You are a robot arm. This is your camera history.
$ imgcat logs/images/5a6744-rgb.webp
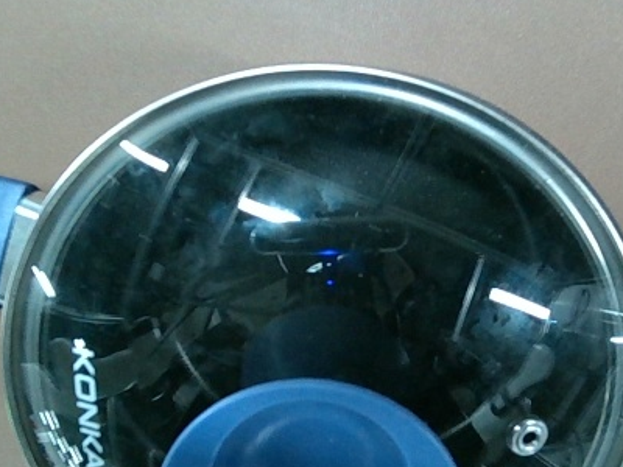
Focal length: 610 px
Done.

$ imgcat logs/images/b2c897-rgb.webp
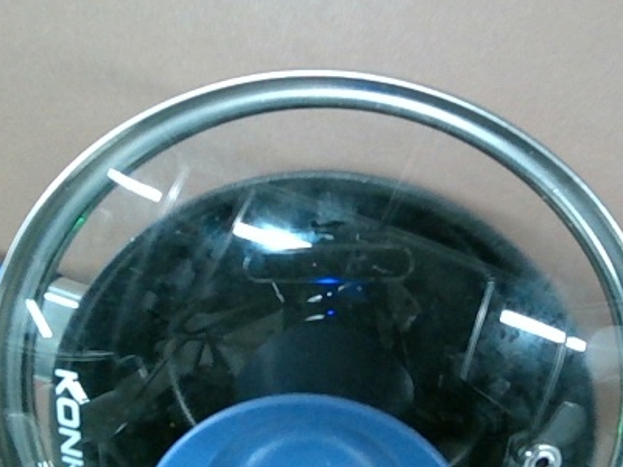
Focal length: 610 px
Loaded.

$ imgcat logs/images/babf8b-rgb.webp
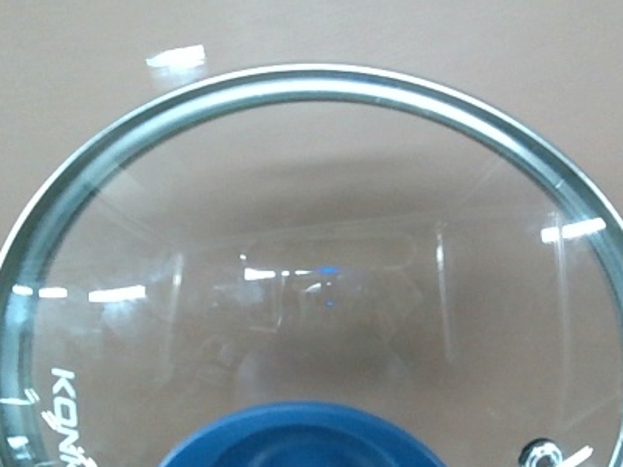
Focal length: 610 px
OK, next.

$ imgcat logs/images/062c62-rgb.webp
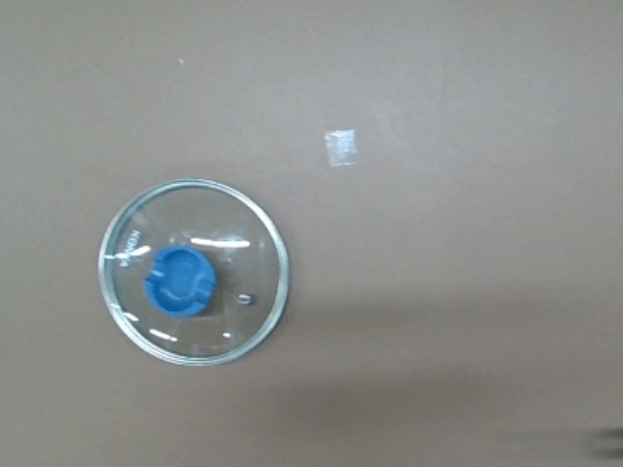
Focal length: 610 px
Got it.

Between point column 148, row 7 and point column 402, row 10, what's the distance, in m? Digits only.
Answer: 0.221
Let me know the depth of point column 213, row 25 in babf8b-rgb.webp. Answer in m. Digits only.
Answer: 0.334
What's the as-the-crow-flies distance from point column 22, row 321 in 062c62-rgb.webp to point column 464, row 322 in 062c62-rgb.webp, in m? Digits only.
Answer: 0.415
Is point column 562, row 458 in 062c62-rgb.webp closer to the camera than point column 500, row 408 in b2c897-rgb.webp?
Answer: no
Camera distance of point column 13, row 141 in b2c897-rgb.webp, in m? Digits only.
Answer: 0.264
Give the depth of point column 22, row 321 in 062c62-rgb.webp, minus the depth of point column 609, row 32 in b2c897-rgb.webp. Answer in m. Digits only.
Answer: 0.351
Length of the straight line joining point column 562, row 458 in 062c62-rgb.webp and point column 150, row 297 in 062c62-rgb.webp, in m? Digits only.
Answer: 0.405
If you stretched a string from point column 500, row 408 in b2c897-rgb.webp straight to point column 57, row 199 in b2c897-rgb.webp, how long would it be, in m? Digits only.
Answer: 0.141
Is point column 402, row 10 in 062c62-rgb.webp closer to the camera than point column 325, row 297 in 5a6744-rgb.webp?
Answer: no
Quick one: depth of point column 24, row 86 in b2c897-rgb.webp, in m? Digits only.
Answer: 0.260
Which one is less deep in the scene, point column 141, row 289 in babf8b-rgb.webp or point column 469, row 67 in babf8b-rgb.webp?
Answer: point column 469, row 67 in babf8b-rgb.webp
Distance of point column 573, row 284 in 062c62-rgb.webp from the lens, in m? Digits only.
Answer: 0.528
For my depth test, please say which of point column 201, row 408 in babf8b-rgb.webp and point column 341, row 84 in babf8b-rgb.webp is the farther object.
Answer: point column 201, row 408 in babf8b-rgb.webp
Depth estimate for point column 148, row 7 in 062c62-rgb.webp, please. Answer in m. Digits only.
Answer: 0.555
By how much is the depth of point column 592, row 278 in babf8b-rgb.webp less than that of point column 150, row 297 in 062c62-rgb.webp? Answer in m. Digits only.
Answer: 0.202
